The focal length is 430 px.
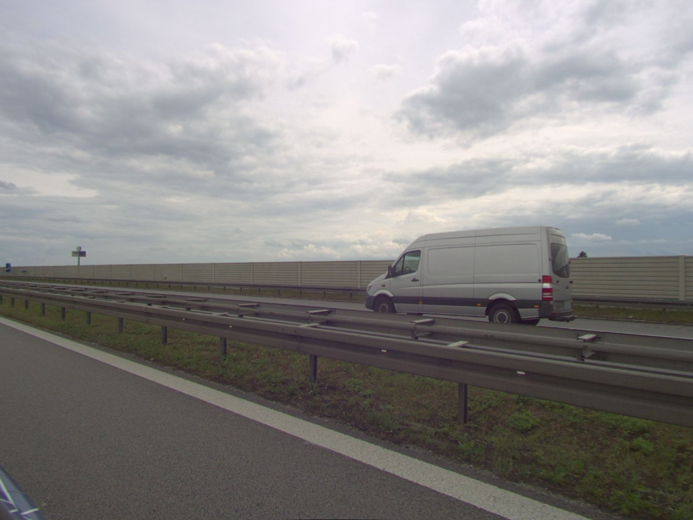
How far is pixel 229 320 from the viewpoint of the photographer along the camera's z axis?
12098mm

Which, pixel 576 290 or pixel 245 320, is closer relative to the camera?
pixel 576 290

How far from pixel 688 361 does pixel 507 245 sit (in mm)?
6839

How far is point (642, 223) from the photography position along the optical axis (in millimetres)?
9147

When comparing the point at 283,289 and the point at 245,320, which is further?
the point at 283,289

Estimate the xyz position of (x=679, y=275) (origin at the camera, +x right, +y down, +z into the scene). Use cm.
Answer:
(650, 29, 859)

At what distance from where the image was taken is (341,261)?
86.5 feet

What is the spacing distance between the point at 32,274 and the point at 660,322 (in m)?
81.3

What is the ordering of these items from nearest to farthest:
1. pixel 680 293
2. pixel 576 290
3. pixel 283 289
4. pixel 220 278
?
pixel 680 293 → pixel 576 290 → pixel 283 289 → pixel 220 278

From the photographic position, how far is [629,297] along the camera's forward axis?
9097 millimetres

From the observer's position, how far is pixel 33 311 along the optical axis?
13743 mm

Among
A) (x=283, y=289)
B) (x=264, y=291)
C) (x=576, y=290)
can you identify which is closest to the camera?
(x=576, y=290)

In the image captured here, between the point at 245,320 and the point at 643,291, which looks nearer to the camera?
the point at 643,291

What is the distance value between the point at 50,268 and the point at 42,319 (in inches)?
2372

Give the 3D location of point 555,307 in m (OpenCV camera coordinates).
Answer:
(4.80, 1.05, 10.03)

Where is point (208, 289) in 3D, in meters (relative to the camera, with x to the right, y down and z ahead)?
(-10.72, 2.21, 33.27)

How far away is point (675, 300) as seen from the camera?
8.63 metres

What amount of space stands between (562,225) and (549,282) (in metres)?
1.34

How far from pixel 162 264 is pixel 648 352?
41.4 m

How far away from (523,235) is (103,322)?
10.9m

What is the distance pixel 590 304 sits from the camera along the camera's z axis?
957cm

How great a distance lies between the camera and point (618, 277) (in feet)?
30.4

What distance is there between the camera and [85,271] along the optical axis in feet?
171
